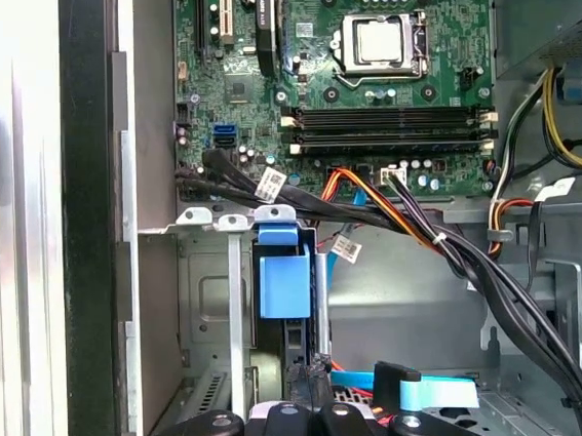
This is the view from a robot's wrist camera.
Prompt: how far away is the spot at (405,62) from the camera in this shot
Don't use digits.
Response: Thirty-one centimetres

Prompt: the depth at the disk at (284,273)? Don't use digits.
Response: Seventeen centimetres

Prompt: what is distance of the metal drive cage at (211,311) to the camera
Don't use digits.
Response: Thirty-two centimetres

